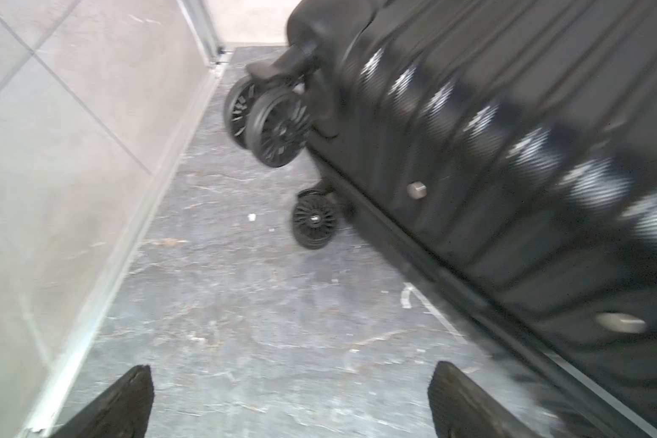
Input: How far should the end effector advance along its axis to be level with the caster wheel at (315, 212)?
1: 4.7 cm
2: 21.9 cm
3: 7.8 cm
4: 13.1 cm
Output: 2: 21.9 cm
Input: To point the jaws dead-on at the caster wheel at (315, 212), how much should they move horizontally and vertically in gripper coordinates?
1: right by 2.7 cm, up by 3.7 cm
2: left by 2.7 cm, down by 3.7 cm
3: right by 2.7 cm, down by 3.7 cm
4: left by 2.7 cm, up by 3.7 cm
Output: 3: right by 2.7 cm, down by 3.7 cm
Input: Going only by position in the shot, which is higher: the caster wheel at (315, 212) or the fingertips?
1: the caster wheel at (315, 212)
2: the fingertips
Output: 1: the caster wheel at (315, 212)
